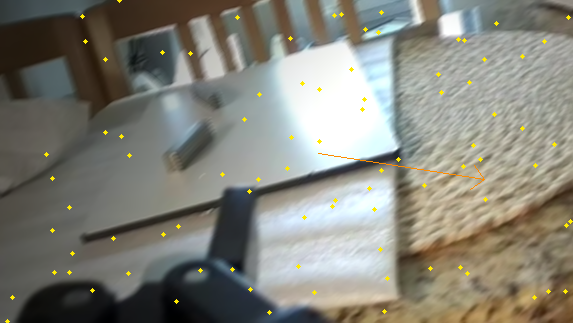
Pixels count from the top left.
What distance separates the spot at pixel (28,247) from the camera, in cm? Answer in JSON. {"estimate_cm": 41.6}
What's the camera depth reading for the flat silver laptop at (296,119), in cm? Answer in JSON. {"estimate_cm": 48.8}
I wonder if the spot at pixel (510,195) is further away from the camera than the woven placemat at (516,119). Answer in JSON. {"estimate": false}
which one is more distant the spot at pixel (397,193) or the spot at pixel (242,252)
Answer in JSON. {"estimate": "spot at pixel (397,193)"}
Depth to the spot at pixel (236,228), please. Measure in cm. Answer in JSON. {"estimate_cm": 13.5}
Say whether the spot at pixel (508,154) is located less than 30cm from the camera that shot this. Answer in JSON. {"estimate": false}
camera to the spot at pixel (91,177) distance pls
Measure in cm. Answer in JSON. {"estimate_cm": 50.8}
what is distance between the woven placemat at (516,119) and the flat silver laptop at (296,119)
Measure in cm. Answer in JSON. {"estimate_cm": 15.6}
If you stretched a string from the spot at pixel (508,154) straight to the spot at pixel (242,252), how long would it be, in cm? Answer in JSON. {"estimate_cm": 27.6}
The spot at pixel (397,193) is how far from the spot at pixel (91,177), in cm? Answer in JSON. {"estimate_cm": 25.0}
